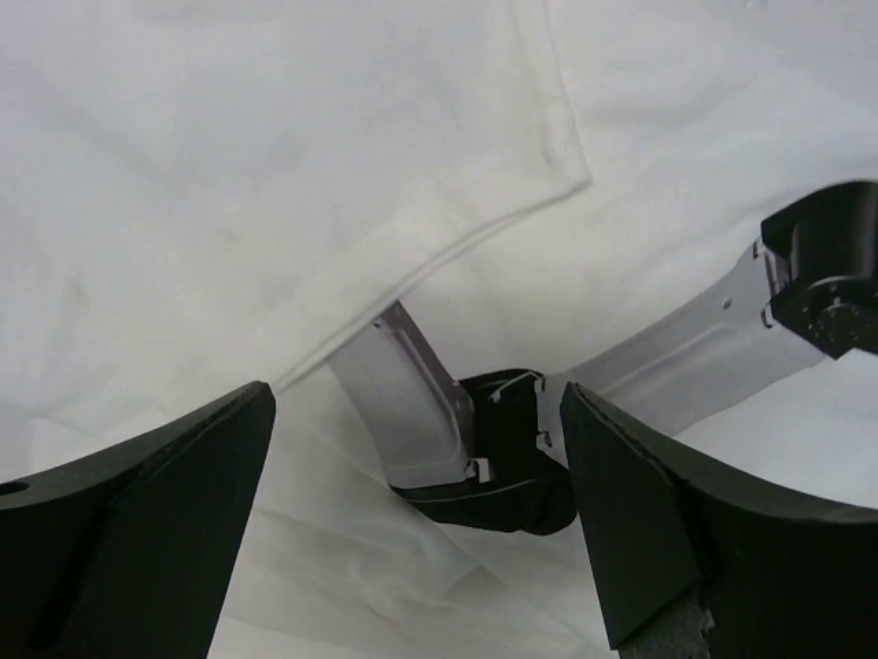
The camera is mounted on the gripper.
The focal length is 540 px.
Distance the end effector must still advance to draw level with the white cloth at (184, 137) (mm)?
~91 mm
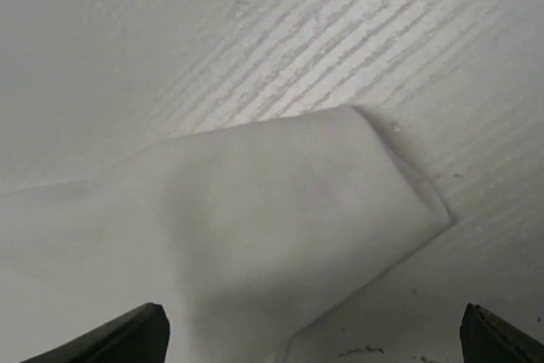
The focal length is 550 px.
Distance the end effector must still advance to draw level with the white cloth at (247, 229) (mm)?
~39 mm
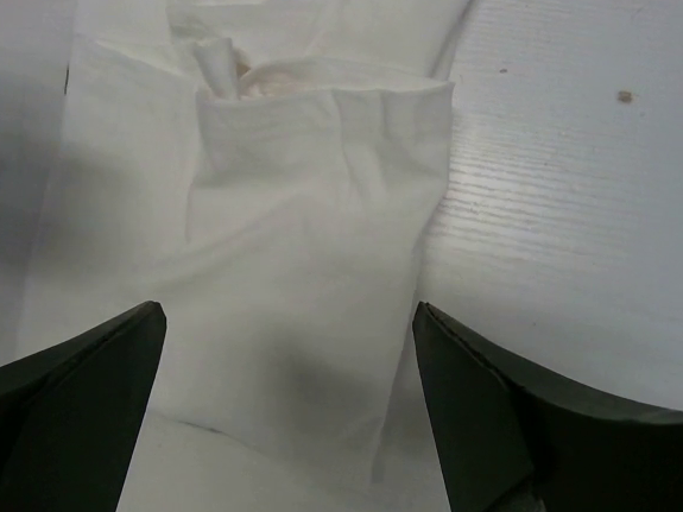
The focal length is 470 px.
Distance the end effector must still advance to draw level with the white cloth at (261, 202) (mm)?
~107 mm
